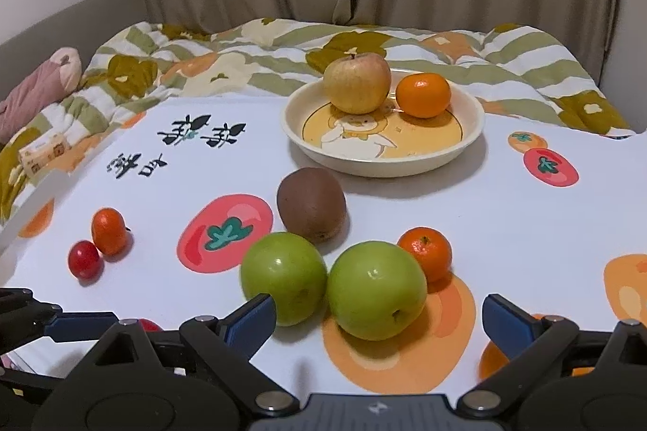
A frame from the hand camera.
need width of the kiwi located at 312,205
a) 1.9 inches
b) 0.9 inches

a

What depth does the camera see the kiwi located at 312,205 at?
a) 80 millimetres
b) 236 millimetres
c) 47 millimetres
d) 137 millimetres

b

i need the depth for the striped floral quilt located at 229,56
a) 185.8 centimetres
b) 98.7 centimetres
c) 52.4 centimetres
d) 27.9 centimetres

b

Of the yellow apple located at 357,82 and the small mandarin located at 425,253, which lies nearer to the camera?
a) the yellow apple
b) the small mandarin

b

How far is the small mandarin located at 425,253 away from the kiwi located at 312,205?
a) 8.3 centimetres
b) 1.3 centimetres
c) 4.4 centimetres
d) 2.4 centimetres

a

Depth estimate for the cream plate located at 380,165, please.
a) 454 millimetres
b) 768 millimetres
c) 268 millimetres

c

